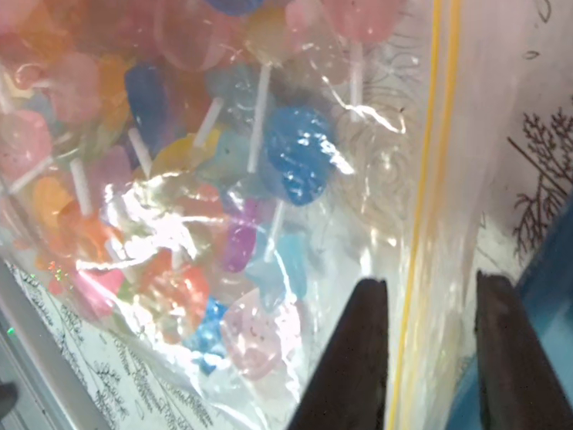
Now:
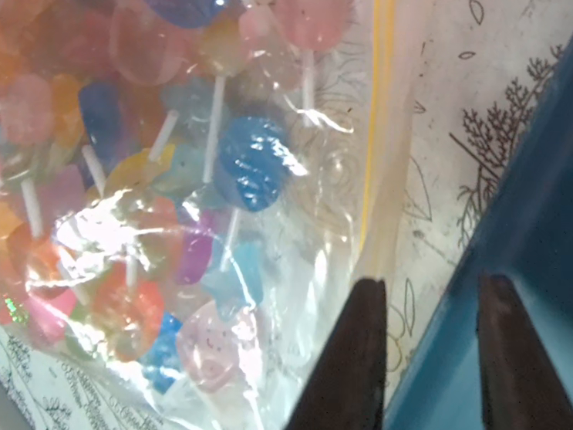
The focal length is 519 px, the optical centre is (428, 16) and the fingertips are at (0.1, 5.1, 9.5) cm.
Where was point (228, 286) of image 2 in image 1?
[271, 277]
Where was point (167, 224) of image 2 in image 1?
[212, 212]
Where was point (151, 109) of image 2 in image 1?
[196, 94]
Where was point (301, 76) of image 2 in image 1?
[350, 69]
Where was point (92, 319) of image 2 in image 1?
[139, 300]
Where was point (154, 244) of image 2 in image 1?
[199, 231]
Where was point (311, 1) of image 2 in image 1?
out of view
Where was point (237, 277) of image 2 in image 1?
[279, 269]
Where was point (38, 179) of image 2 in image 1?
[87, 158]
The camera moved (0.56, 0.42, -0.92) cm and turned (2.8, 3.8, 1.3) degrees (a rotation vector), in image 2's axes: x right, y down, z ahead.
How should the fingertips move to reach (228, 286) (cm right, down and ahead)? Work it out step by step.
Match in image 1: (271, 277)
Lens distortion: small
Without the rotation = (271, 277) rotated by (-2.8, -3.8, -1.3) degrees = (234, 320)
Disparity in y = 320 - 286 = 34 px
Pixels from centre = 320 - 16 = 304 px
Depth = (focal length * move down - pixels from centre * move ahead) / disparity = (519 * 0.42 - 304 * (-0.92)) / 34 = (217.98 - (-279.68)) / 34 = 497.66 / 34 = 14.6 cm
Right of the camera ≈ -5.6 cm
Down from the camera ≈ 7.1 cm
From the fingertips = (right, down, depth) - fingertips = (-5.6, 7.1, 14.6) - (0.1, 5.1, 9.5) = (-5.7, 2.0, 5.1) cm
Would closing now pinch that exact spot? no
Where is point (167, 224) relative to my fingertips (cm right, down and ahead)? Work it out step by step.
Match in image 1: (212, 212)
Lens distortion: small
Without the rotation = (212, 212) rotated by (-2.8, -3.8, -1.3) degrees = (170, 254)
Disparity in y = 254 - 224 = 30 px
Pixels from centre = 254 - 16 = 238 px
Depth = (focal length * move down - pixels from centre * move ahead) / disparity = (519 * 0.42 - 238 * (-0.92)) / 30 = (217.98 - (-218.96)) / 30 = 436.94 / 30 = 14.6 cm
Right of the camera ≈ -7.3 cm
Down from the camera ≈ 5.4 cm
From the fingertips = (right, down, depth) - fingertips = (-7.3, 5.4, 14.6) - (0.1, 5.1, 9.5) = (-7.4, 0.3, 5.1) cm
Would closing now pinch that exact spot? no
